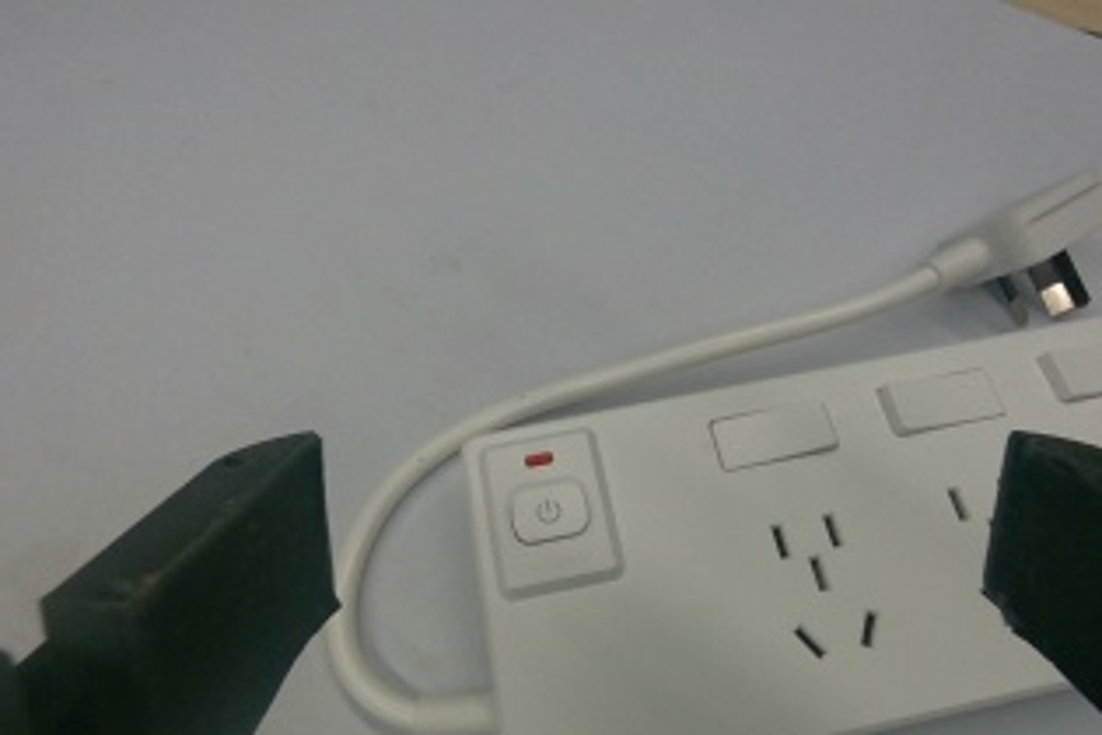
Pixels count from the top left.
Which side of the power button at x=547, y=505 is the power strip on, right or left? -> right
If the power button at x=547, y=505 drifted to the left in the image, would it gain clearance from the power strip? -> yes
